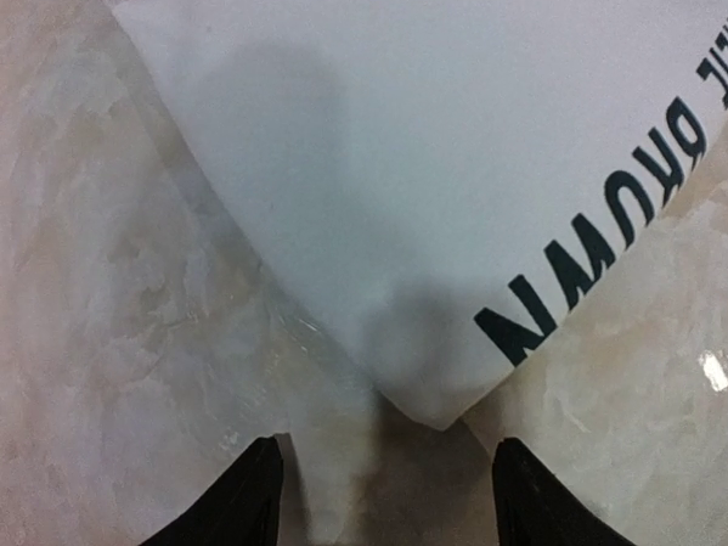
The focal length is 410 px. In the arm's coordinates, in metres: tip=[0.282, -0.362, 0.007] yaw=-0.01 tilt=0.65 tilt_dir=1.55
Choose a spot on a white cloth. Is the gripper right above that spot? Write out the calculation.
White cloth: pixel (415, 133)
Where the gripper would land: (387, 456)
Offset right in the image: about 0.008 m
Offset up in the image: about 0.084 m
Image right, in the arm's axes = (cos(yaw), sin(yaw)) = (cos(-0.01), sin(-0.01)) = (1.000, -0.010)
Image up, in the arm's axes = (-sin(yaw), cos(yaw)) = (0.010, 1.000)
Move = offset right * image right + offset up * image up = 0.008 * (1.000, -0.010) + 0.084 * (0.010, 1.000) = (0.009, 0.084) m
Target = tip + move = (0.282, -0.362) + (0.009, 0.084) = (0.291, -0.278) m
Length of the move = sqrt(0.009^2 + 0.084^2) = 0.084 m
Lined up (within 0.02 m)? 0.084 >= 0.02, so no
